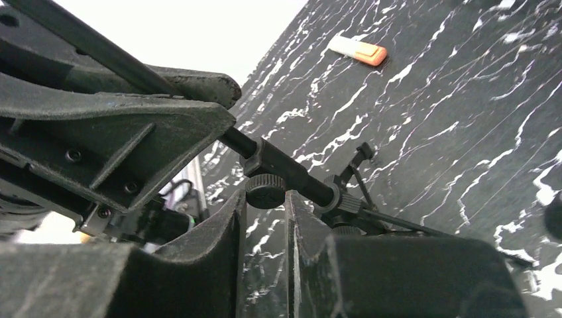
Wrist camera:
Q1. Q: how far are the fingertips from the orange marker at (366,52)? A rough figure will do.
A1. 29 centimeters

